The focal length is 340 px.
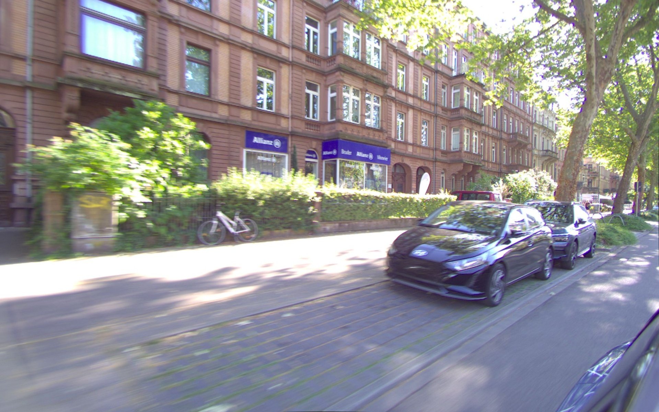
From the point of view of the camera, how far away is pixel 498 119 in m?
39.2

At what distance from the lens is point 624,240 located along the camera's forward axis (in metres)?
12.3

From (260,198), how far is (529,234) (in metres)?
7.25

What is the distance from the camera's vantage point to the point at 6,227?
36.6ft

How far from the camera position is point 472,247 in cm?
481

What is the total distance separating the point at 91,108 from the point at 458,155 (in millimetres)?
27262

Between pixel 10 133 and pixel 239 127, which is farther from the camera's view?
pixel 239 127

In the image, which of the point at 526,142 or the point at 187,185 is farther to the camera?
the point at 526,142

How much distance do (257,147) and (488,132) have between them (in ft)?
95.0

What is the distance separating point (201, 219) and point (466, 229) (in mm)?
7999

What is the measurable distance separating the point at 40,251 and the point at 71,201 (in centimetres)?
123

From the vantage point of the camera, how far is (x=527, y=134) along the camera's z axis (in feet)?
139

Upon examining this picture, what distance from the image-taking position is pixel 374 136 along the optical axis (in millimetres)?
21679

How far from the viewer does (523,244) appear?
18.3ft

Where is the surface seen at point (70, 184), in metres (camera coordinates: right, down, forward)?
(-5.36, -0.35, 7.18)

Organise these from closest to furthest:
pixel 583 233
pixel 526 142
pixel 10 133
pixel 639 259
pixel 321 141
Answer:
pixel 583 233
pixel 639 259
pixel 10 133
pixel 321 141
pixel 526 142

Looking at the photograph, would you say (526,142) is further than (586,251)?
Yes

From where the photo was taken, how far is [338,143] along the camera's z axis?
1911 centimetres

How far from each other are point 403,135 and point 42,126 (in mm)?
22015

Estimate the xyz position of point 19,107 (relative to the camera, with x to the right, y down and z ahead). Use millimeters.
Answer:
(-10076, -3002, 11248)

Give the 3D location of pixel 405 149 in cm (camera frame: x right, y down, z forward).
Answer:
(628, -396, 2660)

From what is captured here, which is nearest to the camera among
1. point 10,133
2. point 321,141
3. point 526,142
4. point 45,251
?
point 45,251

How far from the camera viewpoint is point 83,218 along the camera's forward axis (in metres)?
7.30
